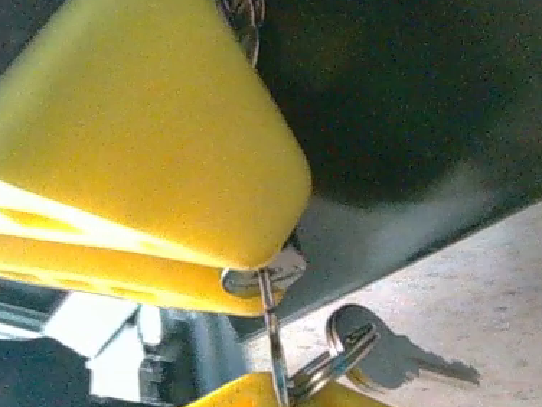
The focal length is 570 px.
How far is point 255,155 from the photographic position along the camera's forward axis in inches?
2.50

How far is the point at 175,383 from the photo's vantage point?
0.415 metres

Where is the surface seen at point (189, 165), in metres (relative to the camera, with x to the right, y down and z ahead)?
(-0.009, -0.004, 0.060)

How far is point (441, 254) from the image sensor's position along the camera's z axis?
28.9 centimetres

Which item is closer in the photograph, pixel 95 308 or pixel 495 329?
pixel 495 329

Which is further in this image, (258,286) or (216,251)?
(258,286)

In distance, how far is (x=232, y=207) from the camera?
63 millimetres

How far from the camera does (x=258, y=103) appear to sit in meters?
0.064

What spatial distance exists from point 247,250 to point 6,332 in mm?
700

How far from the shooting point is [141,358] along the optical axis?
469 mm

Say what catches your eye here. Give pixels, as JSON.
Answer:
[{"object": "ring", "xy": [345, 357]}, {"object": "box", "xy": [463, 16]}, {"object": "key", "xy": [276, 349]}, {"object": "padlock", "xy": [264, 273]}]

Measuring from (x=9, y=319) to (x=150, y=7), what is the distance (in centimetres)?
70.9

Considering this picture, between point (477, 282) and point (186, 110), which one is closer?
point (186, 110)

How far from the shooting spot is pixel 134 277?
101mm

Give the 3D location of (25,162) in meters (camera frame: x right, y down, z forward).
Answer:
(-0.023, -0.004, 0.052)

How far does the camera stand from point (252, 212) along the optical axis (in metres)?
0.064

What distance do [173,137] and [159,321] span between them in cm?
44.4

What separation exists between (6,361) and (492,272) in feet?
0.883
